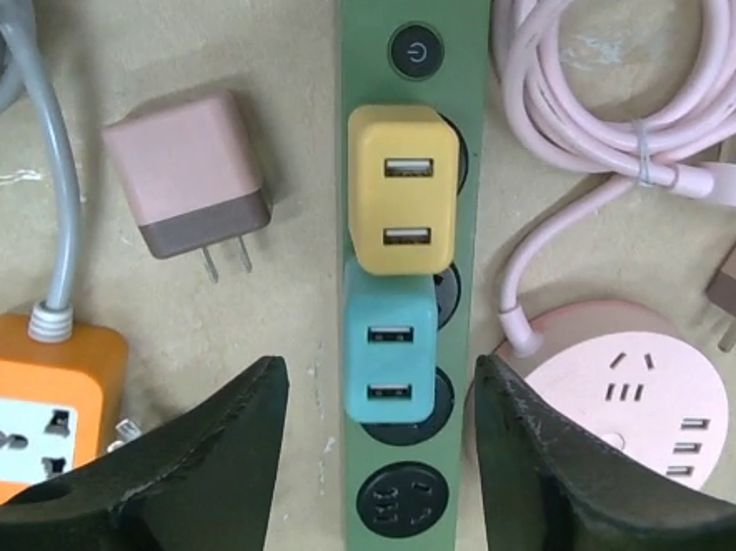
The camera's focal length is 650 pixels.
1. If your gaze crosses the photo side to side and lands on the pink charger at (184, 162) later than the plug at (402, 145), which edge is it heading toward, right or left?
left
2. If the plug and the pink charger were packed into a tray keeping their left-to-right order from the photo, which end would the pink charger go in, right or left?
left
